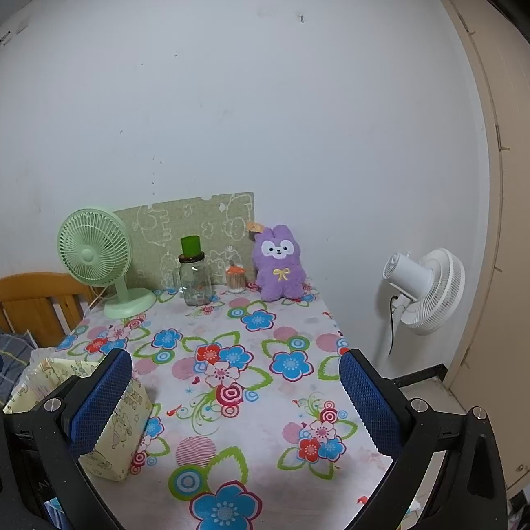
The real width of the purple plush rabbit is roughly 4.9 inches.
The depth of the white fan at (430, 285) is 23.2 inches.
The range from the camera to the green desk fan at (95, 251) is 21.4 inches.
